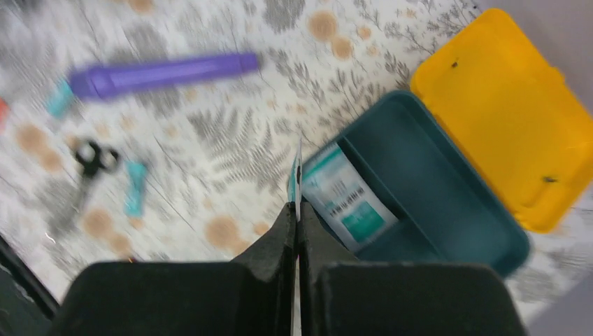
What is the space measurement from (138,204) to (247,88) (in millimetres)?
217

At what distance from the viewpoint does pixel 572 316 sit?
0.418 metres

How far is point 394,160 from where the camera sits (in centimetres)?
31.3

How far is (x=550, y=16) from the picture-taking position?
1.165 ft

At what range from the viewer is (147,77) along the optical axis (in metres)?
0.378

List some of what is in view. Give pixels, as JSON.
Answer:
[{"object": "thin flat packet", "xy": [297, 171]}]

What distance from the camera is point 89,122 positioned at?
0.410 m

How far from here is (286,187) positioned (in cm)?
41.7

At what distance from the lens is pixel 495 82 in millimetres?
359

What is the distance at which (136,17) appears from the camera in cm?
41.0

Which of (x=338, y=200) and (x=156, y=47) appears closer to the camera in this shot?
(x=338, y=200)

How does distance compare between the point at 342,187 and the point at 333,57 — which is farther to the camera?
the point at 333,57

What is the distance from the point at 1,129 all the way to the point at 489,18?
2.081 feet

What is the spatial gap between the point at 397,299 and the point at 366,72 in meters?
0.422

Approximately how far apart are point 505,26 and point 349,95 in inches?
7.58

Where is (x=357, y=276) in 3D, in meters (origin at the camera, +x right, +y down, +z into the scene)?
(0.006, 0.011, 0.033)

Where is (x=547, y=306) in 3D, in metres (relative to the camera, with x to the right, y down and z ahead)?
(0.352, 0.191, 0.425)

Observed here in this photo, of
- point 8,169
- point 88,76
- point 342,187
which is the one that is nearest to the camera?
point 342,187
